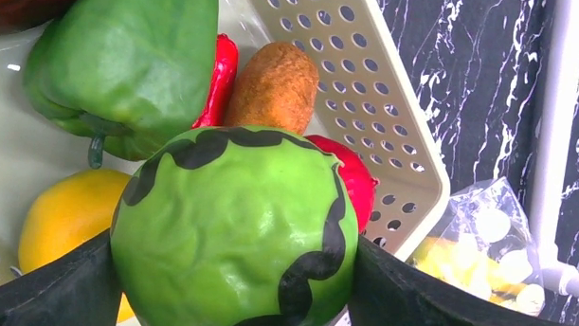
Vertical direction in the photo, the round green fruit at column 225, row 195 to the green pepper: up.
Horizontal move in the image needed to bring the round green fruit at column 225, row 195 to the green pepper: left.
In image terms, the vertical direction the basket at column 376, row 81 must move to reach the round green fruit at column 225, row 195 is down.
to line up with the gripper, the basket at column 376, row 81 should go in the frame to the left.
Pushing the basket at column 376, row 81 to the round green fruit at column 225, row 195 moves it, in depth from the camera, closer
